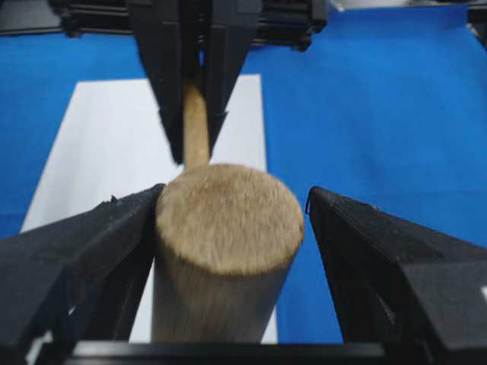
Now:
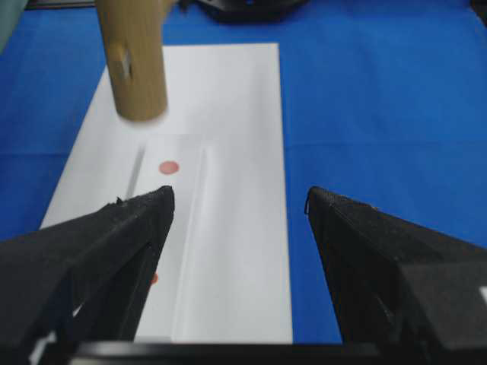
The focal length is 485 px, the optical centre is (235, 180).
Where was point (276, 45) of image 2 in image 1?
[258, 77]
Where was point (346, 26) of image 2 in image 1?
[335, 53]
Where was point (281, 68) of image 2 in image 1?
[265, 105]
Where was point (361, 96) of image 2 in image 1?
[356, 138]
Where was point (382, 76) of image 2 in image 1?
[377, 113]
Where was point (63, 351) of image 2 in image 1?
on the gripper
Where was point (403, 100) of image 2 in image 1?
[403, 144]
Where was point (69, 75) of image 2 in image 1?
[25, 117]
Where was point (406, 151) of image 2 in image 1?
[410, 209]
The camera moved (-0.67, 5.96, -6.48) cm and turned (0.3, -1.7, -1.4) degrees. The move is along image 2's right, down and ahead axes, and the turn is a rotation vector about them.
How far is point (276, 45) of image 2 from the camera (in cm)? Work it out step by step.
In image 1: (258, 77)
Lens distortion: small
Corrected for the turn = (258, 77) rotated by (-0.3, 1.7, 1.4) degrees = (275, 80)
Disparity in y = 80 − 45 = 35 px
Pixels from centre = 80 − 180 = -100 px
Depth = (focal length × move down − pixels from centre × move ahead) / disparity = (485 × 5.96 − (-100) × (-6.48)) / 35 = (2890.6 − 648) / 35 = 2242.6 / 35 = 64.1 cm
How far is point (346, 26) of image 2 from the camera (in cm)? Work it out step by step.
In image 1: (335, 53)
Lens distortion: small
Corrected for the turn = (335, 53) rotated by (-0.3, 1.7, 1.4) degrees = (353, 58)
Disparity in y = 58 − 26 = 32 px
Pixels from centre = 58 − 180 = -122 px
Depth = (focal length × move down − pixels from centre × move ahead) / disparity = (485 × 5.96 − (-122) × (-6.48)) / 32 = (2890.6 − 790.56) / 32 = 2100.04 / 32 = 65.6 cm
